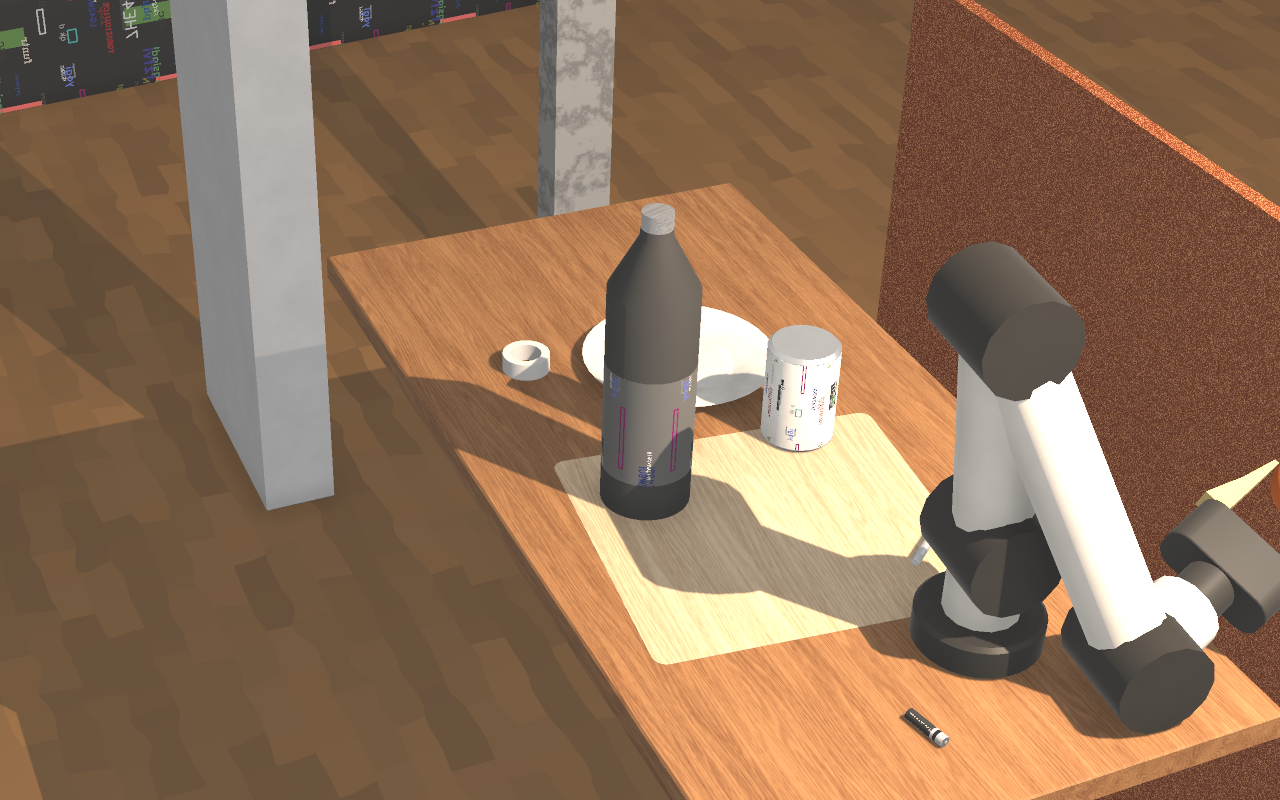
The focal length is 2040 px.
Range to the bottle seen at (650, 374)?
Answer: Approximately 1.86 meters
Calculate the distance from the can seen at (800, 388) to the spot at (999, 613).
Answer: Approximately 0.36 meters
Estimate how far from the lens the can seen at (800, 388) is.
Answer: Approximately 2.01 meters
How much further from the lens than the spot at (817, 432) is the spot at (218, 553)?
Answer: Approximately 1.04 meters
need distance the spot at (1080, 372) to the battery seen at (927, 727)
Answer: Approximately 0.78 meters
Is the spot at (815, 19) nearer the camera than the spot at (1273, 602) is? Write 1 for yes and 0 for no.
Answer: 0
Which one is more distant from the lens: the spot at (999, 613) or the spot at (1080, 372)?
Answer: The spot at (1080, 372)
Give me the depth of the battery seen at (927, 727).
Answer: Approximately 1.71 meters
